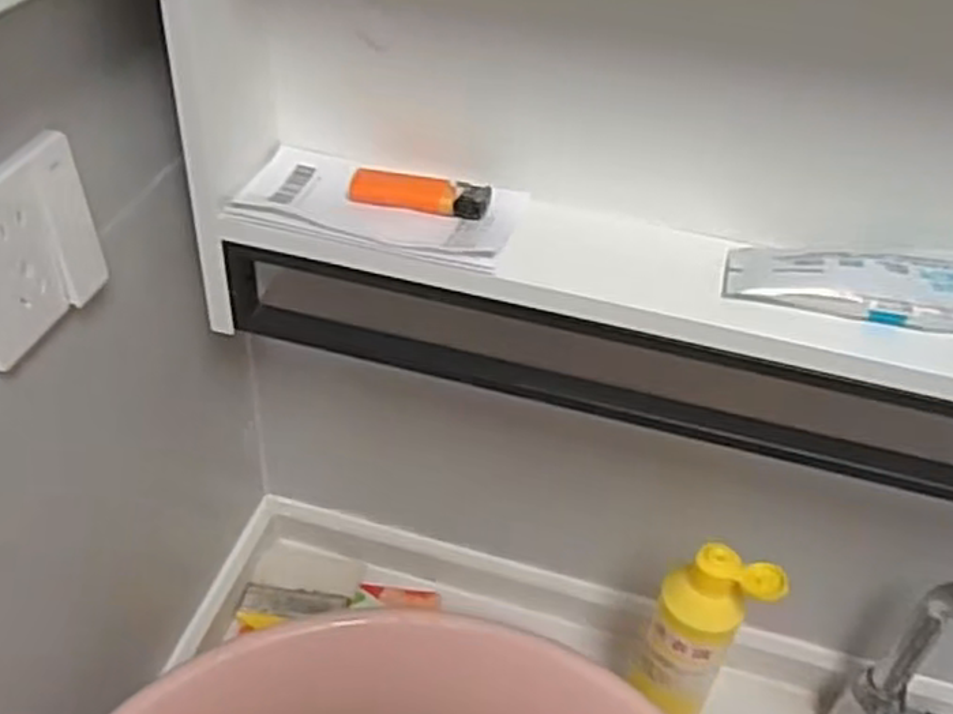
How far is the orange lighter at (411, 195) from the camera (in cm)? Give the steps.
Edge pixels: (349, 182), (491, 204)
True span ≈ 8.3 cm
Apparent span = sqrt((491 - 349)^2 + (204 - 182)^2) = 144 px
Focal length ≈ 950 px
Depth = focal length * true span / apparent span = 950 * 8.3 / 144 = 54.8 cm
